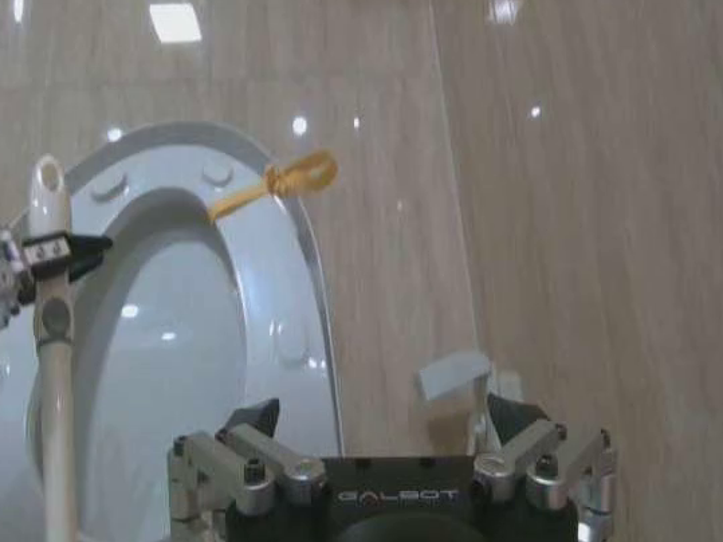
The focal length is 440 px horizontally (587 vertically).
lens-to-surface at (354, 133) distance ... 78cm.
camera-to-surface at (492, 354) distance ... 60cm.
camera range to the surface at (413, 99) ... 81cm.
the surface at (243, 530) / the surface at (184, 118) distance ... 73cm.
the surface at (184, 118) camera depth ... 75cm.
